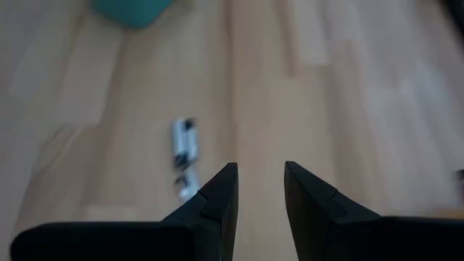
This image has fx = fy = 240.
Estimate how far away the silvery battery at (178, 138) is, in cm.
24.5
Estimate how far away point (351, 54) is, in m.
0.331
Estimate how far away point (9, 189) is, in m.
0.201
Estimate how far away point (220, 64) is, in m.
0.289
